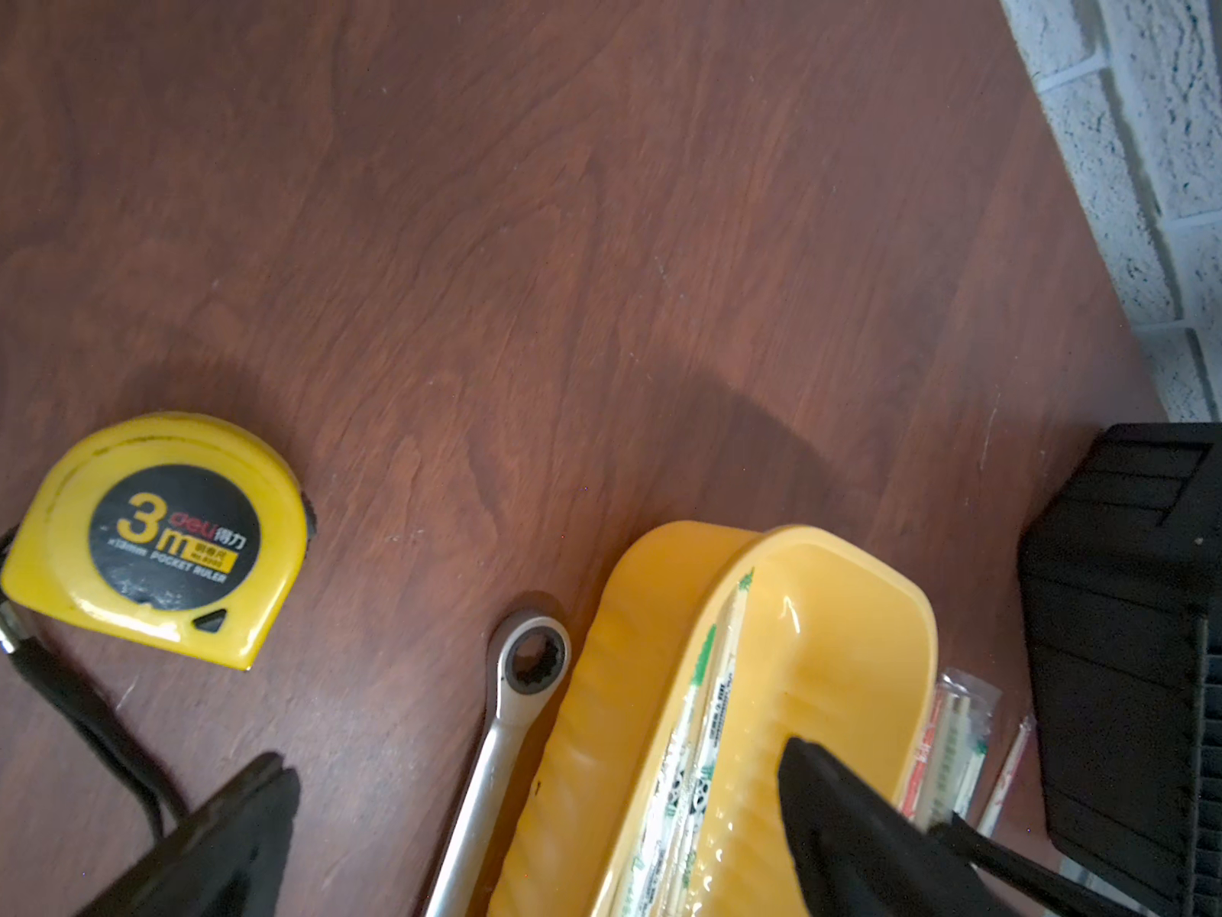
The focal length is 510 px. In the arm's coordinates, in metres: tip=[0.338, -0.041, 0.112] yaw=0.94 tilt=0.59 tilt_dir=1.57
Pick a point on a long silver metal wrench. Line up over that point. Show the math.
Long silver metal wrench: at (532, 641)
Where the gripper would land: (413, 583)
Error right in the picture ≈ 0.045 m
Error up in the picture ≈ -0.030 m
Picture right, in the arm's axes = (cos(yaw), sin(yaw)) = (cos(0.94), sin(0.94)) = (0.590, 0.808)
Picture up, in the arm's axes = (-sin(yaw), cos(yaw)) = (-0.808, 0.590)
Move = error right * picture right + error up * picture up = 0.045 * (0.590, 0.808) + (-0.030) * (-0.808, 0.590) = (0.051, 0.019) m
Goal = tip + move = (0.338, -0.041) + (0.051, 0.019) = (0.389, -0.022) m
Length of the move = sqrt(0.051^2 + 0.019^2) = 0.054 m
Lined up already (within 0.02 m)? 0.054 >= 0.02, so no
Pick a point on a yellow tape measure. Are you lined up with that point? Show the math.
Yellow tape measure: at (166, 533)
Where the gripper would land: (413, 583)
Error right in the picture ≈ -0.065 m
Error up in the picture ≈ 0.031 m
Picture right, in the arm's axes = (cos(yaw), sin(yaw)) = (cos(0.94), sin(0.94)) = (0.590, 0.808)
Picture up, in the arm's axes = (-sin(yaw), cos(yaw)) = (-0.808, 0.590)
Move = error right * picture right + error up * picture up = -0.065 * (0.590, 0.808) + 0.031 * (-0.808, 0.590) = (-0.063, -0.034) m
Goal = tip + move = (0.338, -0.041) + (-0.063, -0.034) = (0.275, -0.075) m
Length of the move = sqrt((-0.063)^2 + (-0.034)^2) = 0.072 m
Lined up (within 0.02 m)? 0.072 >= 0.02, so no
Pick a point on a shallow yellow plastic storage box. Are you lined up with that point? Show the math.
Shallow yellow plastic storage box: at (838, 644)
Where the gripper would land: (413, 583)
Error right in the picture ≈ 0.189 m
Error up in the picture ≈ -0.050 m
Picture right, in the arm's axes = (cos(yaw), sin(yaw)) = (cos(0.94), sin(0.94)) = (0.590, 0.808)
Picture up, in the arm's axes = (-sin(yaw), cos(yaw)) = (-0.808, 0.590)
Move = error right * picture right + error up * picture up = 0.189 * (0.590, 0.808) + (-0.050) * (-0.808, 0.590) = (0.152, 0.123) m
Goal = tip + move = (0.338, -0.041) + (0.152, 0.123) = (0.490, 0.082) m
Length of the move = sqrt(0.152^2 + 0.123^2) = 0.196 m
Lined up (within 0.02 m)? 0.196 >= 0.02, so no
